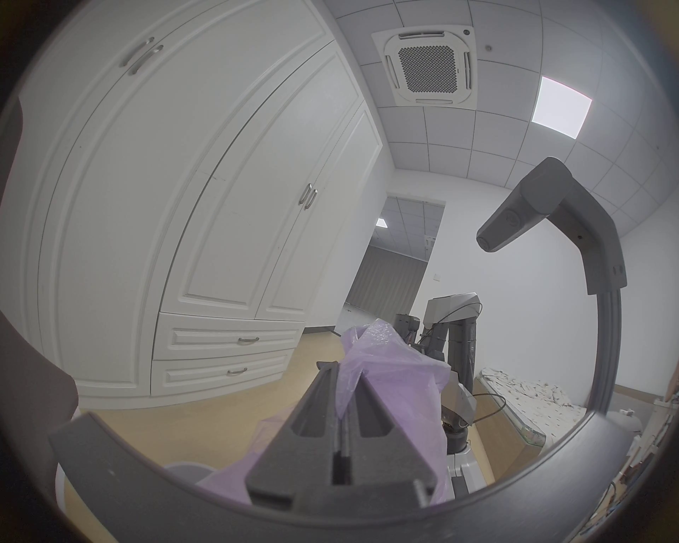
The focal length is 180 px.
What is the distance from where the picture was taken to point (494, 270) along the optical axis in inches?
72.09

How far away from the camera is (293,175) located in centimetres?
68.0

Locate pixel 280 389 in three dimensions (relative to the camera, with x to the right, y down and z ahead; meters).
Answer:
(-0.356, 0.716, 0.974)

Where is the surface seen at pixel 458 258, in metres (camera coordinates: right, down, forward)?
(1.522, -0.179, 2.077)

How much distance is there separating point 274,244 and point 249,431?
0.815 metres

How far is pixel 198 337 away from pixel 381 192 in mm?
2813

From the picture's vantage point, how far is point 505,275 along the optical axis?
175.3cm

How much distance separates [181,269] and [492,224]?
694 mm

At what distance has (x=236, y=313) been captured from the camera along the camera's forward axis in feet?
2.176

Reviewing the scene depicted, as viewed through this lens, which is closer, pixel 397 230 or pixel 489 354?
pixel 489 354

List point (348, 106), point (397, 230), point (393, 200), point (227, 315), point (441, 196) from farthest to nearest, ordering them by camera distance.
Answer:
point (397, 230), point (393, 200), point (441, 196), point (348, 106), point (227, 315)

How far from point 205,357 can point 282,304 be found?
42.6 cm

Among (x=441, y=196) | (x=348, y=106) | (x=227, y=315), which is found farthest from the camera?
(x=441, y=196)

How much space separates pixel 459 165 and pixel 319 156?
2.378 meters

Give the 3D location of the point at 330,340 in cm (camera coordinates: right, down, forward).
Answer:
(-11.5, 88.8, 228.3)

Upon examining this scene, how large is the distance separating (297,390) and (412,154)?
3.091 m

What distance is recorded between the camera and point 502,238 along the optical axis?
5.53 inches

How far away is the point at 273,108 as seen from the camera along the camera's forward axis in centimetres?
48.4

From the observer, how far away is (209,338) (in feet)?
1.889

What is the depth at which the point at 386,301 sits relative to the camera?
5045 millimetres

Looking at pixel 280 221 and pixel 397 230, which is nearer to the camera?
pixel 280 221

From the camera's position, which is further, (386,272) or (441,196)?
(386,272)

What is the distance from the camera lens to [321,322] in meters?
2.471
